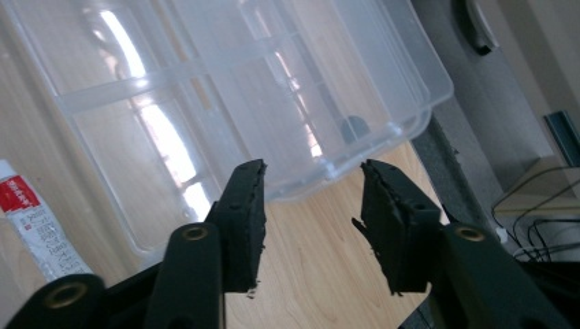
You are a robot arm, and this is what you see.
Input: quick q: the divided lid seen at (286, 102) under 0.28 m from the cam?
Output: No.
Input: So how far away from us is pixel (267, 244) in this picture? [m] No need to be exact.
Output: ~0.34 m.
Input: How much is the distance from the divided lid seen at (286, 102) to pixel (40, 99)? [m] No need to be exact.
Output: ~0.25 m.
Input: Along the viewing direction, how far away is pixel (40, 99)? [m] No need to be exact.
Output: ~0.27 m.
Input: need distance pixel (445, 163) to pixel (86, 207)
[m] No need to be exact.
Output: ~1.38 m.
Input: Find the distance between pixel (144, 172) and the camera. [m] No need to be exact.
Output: ~0.30 m.
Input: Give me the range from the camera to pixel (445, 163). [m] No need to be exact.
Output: ~1.33 m.
